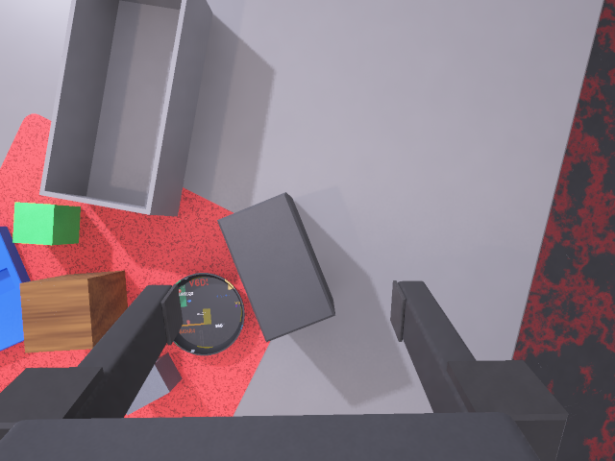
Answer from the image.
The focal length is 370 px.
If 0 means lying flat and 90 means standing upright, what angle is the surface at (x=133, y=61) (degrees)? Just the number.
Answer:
0
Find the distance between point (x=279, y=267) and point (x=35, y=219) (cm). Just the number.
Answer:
17.2
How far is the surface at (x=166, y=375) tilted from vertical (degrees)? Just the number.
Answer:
1
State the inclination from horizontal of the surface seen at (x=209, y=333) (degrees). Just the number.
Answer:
0
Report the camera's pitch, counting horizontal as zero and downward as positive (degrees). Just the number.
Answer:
88
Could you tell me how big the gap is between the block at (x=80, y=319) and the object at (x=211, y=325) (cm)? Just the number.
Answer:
3.0
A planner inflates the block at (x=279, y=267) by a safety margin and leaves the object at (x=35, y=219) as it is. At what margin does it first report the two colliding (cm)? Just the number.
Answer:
11.8
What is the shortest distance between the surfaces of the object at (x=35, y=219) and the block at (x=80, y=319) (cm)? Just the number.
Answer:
2.3
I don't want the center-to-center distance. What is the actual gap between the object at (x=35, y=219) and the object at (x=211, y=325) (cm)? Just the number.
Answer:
8.0
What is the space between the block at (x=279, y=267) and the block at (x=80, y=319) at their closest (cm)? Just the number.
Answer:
9.1
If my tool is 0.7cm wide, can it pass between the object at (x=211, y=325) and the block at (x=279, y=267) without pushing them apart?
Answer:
yep
